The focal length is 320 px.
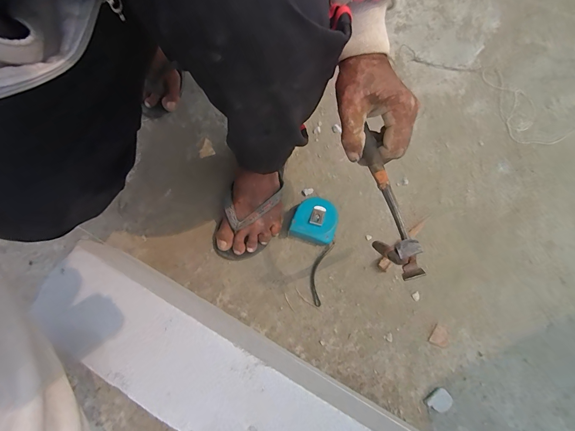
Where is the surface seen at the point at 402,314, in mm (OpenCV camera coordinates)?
(194, 166, 531)

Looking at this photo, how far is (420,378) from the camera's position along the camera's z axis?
501 millimetres

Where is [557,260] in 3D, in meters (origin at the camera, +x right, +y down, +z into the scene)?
(0.476, 0.080, 0.553)

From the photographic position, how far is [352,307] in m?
0.539

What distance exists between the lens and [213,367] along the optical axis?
0.336 meters

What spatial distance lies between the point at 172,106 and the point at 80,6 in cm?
48.5

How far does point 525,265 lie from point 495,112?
0.312 meters

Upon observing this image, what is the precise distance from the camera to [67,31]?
0.191 metres

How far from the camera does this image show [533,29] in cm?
70.9

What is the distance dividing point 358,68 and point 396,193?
32.4 centimetres

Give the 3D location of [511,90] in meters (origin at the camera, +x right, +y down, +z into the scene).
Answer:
(0.471, -0.262, 0.659)

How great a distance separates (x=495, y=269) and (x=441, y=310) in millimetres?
126

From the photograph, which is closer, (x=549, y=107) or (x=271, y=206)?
(x=271, y=206)

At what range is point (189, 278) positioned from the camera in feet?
1.858

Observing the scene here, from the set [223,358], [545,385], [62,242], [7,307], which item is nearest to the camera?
[7,307]

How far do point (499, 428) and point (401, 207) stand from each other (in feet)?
1.218

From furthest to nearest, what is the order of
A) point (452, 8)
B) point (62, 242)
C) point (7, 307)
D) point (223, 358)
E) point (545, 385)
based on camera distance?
1. point (452, 8)
2. point (62, 242)
3. point (545, 385)
4. point (223, 358)
5. point (7, 307)

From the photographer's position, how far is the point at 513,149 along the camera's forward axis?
24.24 inches

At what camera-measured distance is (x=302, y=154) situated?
631mm

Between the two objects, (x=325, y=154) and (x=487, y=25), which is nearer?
(x=325, y=154)

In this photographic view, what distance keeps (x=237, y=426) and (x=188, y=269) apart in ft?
1.003

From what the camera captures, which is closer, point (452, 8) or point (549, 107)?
point (549, 107)

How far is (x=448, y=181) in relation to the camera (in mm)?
602
